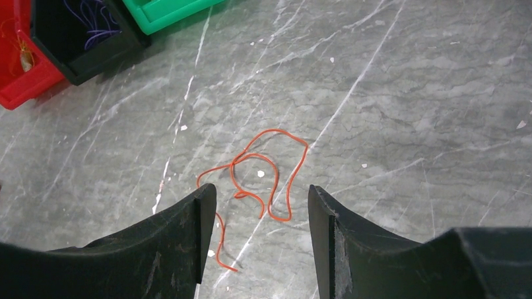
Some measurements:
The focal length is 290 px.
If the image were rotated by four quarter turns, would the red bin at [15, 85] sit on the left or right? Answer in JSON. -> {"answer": "left"}
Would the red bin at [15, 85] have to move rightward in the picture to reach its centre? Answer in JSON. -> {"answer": "yes"}
